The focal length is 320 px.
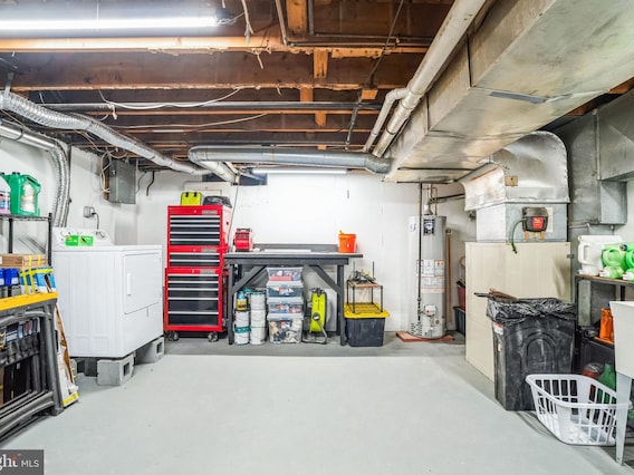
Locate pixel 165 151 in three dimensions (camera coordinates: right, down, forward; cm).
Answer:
(-208, -119, 451)

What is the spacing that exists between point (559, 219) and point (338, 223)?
2926 millimetres

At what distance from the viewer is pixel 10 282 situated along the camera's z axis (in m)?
2.47

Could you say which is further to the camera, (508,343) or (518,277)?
(518,277)

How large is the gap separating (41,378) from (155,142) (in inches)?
103

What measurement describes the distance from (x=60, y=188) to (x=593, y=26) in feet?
14.8

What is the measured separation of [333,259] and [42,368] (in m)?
3.03

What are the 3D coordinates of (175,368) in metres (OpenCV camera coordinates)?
(-1.51, 1.41, 3.51)

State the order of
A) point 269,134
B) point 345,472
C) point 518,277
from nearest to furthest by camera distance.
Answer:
point 345,472 → point 518,277 → point 269,134

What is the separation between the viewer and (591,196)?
284 centimetres

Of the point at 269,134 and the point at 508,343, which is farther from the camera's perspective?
the point at 269,134

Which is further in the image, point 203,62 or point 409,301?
point 409,301

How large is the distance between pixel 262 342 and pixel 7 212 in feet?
9.79

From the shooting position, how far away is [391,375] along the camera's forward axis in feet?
10.8

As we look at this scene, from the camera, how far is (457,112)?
205 cm

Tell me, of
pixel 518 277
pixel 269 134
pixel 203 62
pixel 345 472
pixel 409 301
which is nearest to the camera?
pixel 345 472

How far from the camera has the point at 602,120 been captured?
2.70m

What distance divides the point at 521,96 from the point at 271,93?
1994 mm

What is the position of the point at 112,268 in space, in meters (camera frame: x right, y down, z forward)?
(-1.95, 0.29, 3.14)

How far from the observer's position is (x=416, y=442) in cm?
218

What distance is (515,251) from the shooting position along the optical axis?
3.03 m

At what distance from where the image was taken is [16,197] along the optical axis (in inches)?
108

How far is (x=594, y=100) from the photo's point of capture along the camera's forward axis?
278 centimetres
